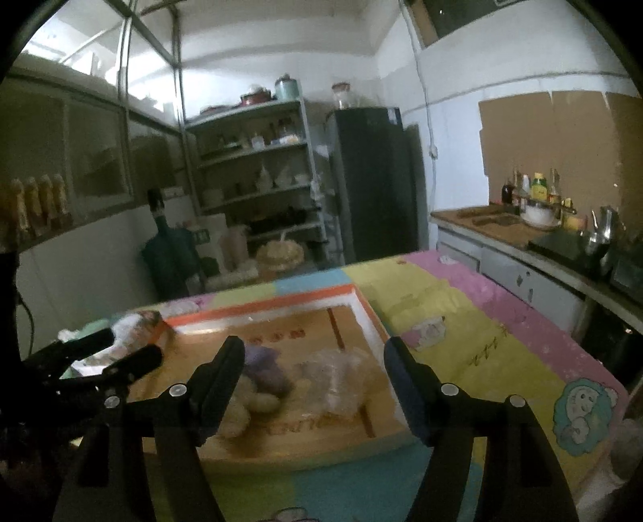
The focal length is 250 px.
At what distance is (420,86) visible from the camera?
1.438m

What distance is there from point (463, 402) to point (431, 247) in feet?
7.580

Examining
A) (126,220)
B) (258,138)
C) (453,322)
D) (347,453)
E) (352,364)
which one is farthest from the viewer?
(258,138)

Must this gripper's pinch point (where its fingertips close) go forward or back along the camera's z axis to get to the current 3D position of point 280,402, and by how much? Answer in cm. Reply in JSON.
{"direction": "forward", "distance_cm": 7.8}

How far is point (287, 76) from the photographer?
156.2cm

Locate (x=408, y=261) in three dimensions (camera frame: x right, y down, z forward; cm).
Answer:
(18.1, -2.5, 46.9)

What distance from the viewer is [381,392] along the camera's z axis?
0.659 feet

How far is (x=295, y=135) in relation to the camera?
184.7cm

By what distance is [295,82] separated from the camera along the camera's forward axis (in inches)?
62.08

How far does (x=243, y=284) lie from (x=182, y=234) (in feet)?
1.190

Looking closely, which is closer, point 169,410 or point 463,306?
point 169,410

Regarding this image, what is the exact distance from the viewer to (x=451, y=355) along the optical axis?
0.726ft

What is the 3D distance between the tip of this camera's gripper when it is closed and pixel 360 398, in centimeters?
8.0

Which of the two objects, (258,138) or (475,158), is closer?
(475,158)

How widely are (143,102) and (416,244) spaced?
2.596 m

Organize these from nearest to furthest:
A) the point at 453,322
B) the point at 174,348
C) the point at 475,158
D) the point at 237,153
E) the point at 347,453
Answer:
the point at 347,453, the point at 453,322, the point at 174,348, the point at 475,158, the point at 237,153

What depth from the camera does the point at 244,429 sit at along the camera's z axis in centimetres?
18.0

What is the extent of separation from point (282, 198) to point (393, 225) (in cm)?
100.5

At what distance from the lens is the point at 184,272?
3.283 feet

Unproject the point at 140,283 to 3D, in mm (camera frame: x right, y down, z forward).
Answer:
(-777, 41, 886)

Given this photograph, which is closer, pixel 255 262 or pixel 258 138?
pixel 255 262

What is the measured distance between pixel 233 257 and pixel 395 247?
4.425 ft

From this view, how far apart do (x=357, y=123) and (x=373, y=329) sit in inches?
70.74

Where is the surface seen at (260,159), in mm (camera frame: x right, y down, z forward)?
(-502, -1023, 2000)

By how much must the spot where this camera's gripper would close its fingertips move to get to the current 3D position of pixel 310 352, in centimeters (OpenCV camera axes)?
(-0.9, 5.2, 14.1)

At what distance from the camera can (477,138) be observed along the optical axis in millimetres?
1151

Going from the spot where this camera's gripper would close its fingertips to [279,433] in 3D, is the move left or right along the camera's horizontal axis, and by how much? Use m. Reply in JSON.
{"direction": "left", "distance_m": 0.033}
